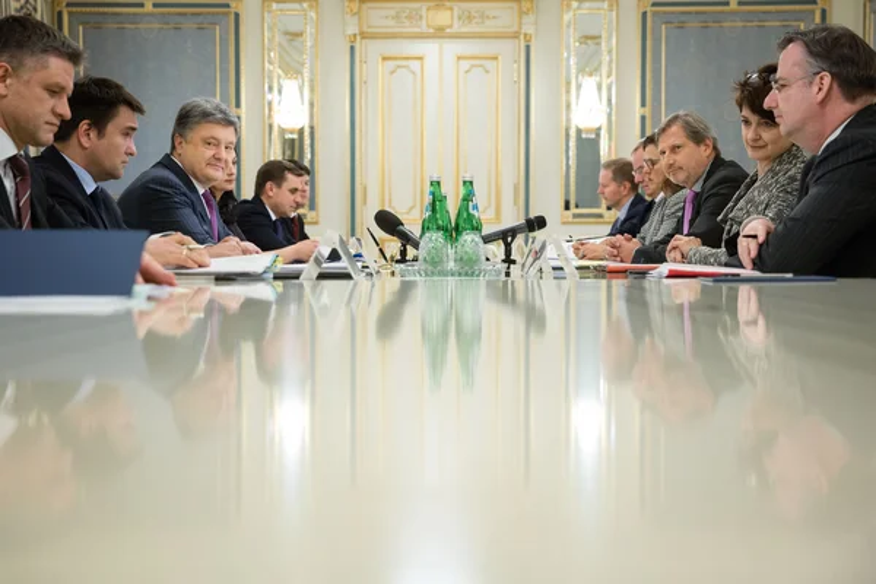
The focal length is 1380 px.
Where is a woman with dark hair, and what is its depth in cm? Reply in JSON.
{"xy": [759, 183], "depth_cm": 352.1}
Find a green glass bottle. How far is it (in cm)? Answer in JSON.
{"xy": [467, 209], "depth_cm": 356.3}
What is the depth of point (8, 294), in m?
1.680
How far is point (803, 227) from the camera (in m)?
2.723
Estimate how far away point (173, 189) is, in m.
4.002
